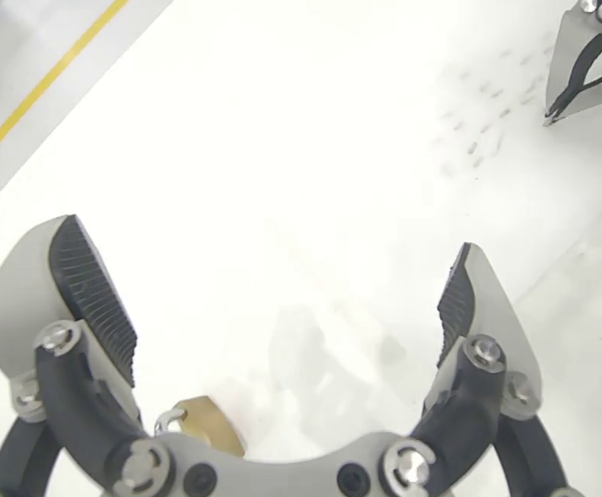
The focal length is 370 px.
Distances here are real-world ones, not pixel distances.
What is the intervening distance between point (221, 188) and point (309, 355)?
0.469 feet

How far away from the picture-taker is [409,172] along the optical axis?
248mm

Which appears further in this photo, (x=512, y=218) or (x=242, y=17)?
(x=242, y=17)

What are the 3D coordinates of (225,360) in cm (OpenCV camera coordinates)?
(-5.1, 7.6, 24.8)

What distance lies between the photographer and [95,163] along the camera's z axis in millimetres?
330

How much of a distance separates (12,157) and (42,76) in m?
0.469

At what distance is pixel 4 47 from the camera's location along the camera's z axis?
1.911 m

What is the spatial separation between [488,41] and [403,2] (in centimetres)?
7.9

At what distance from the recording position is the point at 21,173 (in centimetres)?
35.6

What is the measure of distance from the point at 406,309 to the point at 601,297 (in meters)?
0.107

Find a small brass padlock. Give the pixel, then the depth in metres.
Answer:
(206, 428), 0.211 metres

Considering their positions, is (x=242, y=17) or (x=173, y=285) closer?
(x=173, y=285)

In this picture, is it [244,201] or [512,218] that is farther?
[244,201]

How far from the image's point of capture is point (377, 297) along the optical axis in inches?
9.21

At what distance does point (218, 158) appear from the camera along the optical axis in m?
0.293

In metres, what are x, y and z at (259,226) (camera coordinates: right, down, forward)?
(-0.030, -0.016, 0.267)

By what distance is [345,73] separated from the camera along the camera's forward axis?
0.927ft

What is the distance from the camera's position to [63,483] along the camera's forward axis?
0.835 ft
